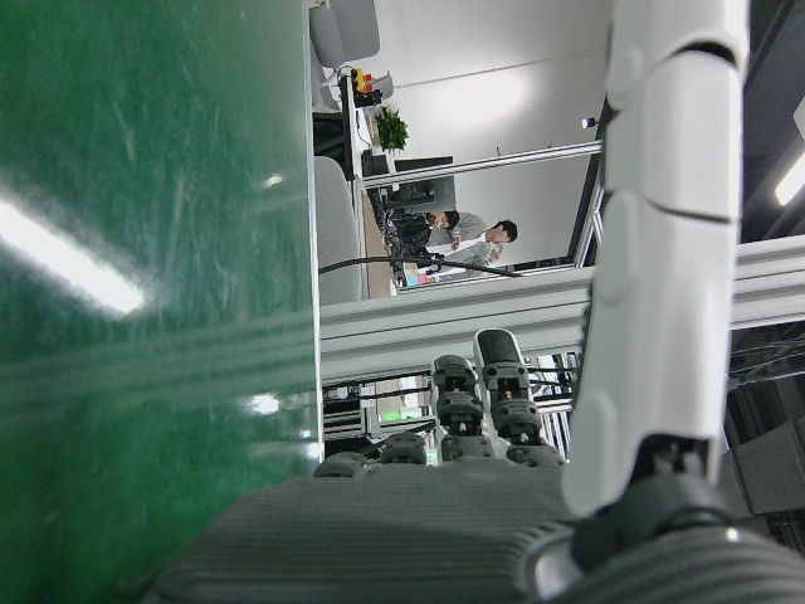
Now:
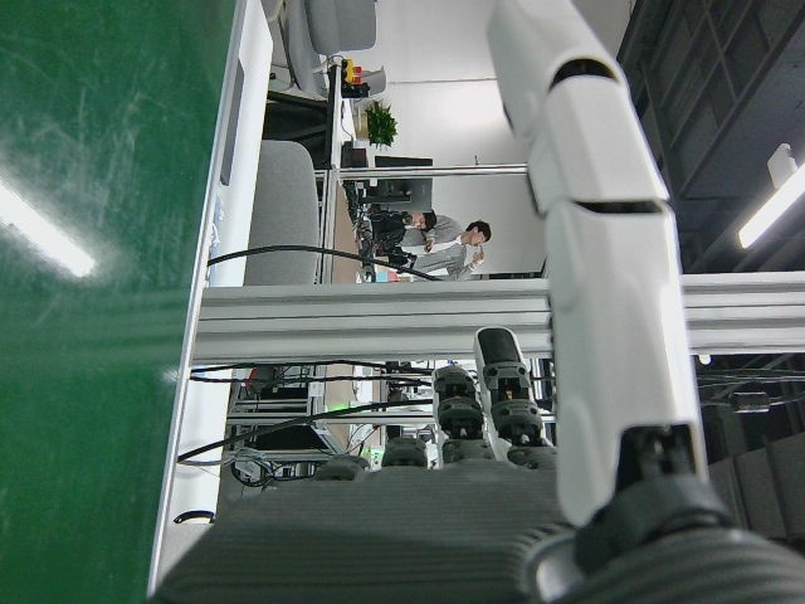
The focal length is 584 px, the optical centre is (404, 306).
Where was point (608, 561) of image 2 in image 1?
on the gripper
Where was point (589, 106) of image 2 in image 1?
moved
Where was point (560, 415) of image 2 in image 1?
on the gripper
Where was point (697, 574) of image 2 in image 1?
on the gripper
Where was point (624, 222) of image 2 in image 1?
moved
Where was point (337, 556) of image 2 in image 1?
on the gripper
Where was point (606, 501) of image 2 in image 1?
on the gripper
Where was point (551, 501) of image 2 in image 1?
on the gripper
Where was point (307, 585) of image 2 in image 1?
on the gripper
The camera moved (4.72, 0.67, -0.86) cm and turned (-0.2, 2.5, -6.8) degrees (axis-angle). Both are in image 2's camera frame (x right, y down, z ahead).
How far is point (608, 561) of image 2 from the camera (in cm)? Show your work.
Same point in image 1: it moves with the camera, so can't triangulate
Depth by eye: about 6.3 cm
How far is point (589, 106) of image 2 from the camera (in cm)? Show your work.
Same point in image 1: it moved, so can't triangulate
Depth by eye: about 7.9 cm
